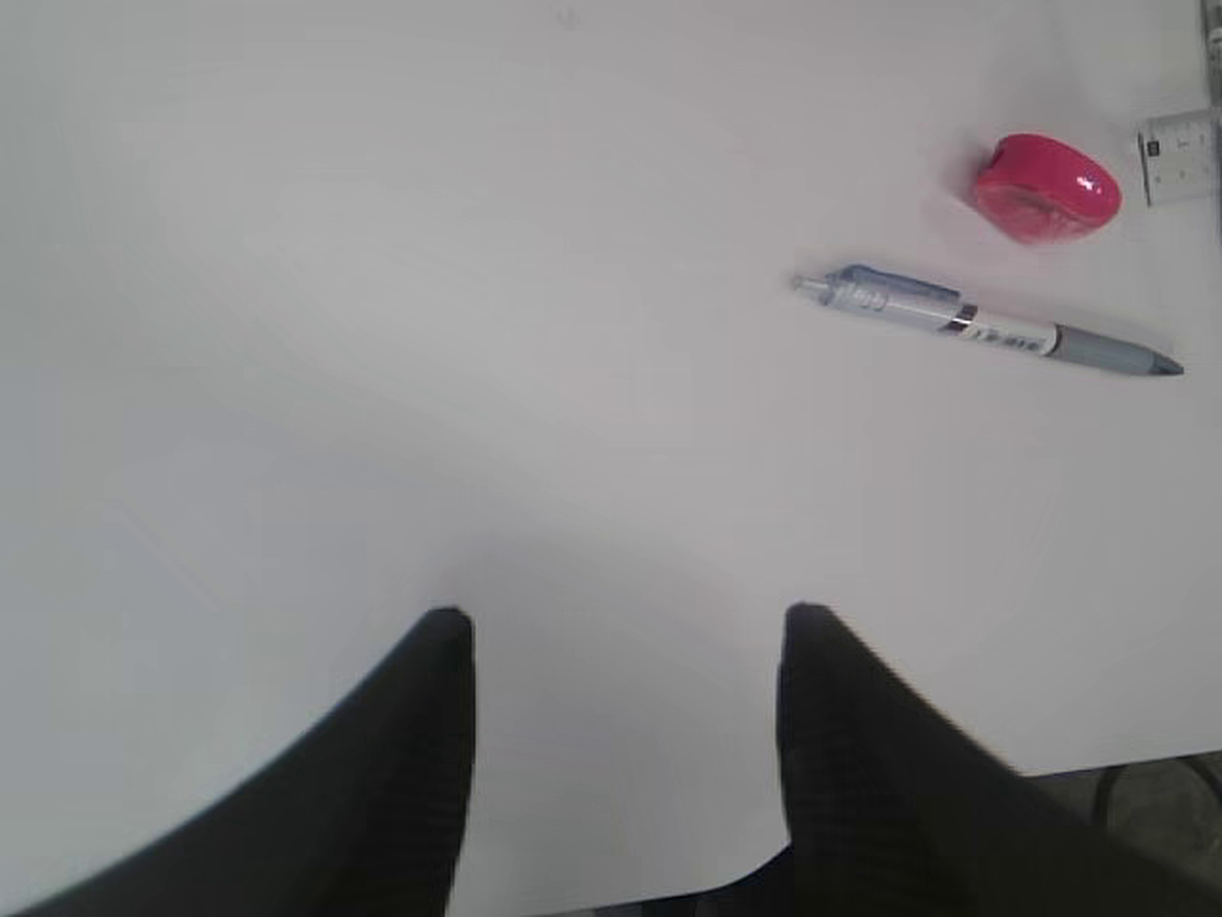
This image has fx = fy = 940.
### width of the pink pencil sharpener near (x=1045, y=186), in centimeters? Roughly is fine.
4

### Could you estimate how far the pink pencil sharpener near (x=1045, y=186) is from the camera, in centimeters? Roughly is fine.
29

